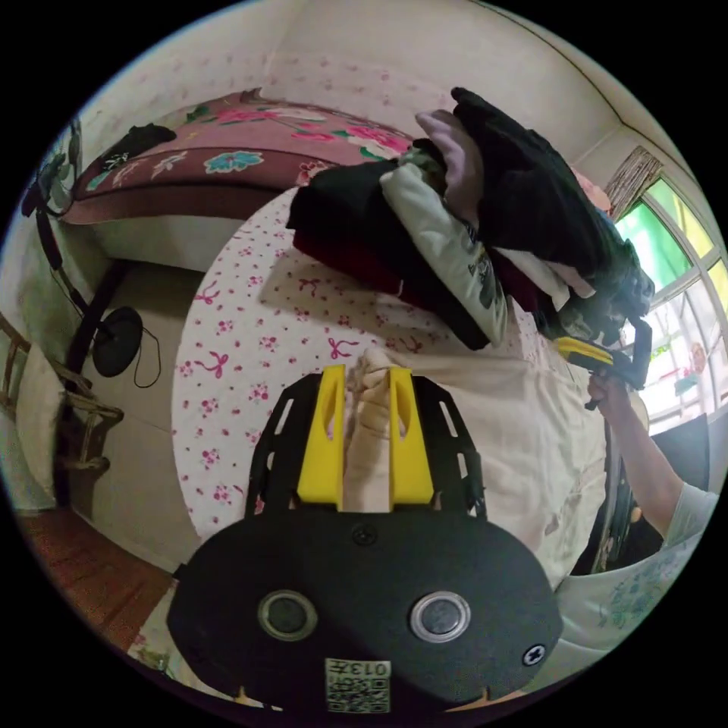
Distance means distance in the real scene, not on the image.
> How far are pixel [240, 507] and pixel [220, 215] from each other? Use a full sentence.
From pixel [240, 507] to pixel [220, 215] it is 650 millimeters.
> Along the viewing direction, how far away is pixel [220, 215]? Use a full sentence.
In this image, the depth of pixel [220, 215] is roughly 395 millimeters.
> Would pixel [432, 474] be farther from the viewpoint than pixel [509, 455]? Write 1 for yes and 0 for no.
0
